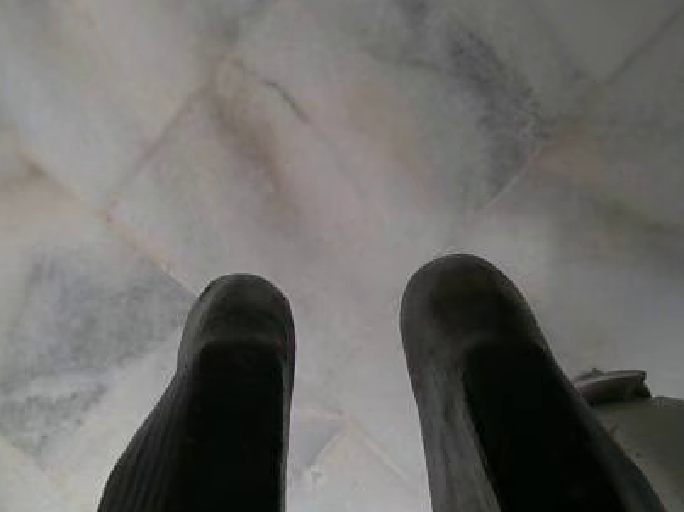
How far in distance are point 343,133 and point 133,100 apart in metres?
0.207

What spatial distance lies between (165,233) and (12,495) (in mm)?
321

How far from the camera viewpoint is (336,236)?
643 mm

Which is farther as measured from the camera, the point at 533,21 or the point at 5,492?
the point at 5,492

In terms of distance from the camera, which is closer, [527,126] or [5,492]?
[527,126]

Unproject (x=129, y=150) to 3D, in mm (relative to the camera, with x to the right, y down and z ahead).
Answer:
(-205, -102, 660)

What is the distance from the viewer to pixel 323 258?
2.117 feet

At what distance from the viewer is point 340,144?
64.0 cm

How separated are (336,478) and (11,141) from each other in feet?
1.513

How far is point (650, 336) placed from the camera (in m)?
0.619

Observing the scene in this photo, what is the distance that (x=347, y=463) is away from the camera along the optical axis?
0.649 m

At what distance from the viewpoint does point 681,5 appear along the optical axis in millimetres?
609

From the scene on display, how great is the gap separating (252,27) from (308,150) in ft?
0.413

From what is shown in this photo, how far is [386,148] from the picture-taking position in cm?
63.6

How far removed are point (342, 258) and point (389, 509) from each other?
240mm

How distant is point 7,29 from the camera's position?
66.8cm

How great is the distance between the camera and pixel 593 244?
0.622 metres

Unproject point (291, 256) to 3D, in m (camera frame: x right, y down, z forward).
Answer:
(-0.048, 0.001, 0.648)

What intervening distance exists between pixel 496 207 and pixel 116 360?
1.285 ft

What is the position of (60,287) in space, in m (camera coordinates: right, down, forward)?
(-0.281, 0.032, 0.673)
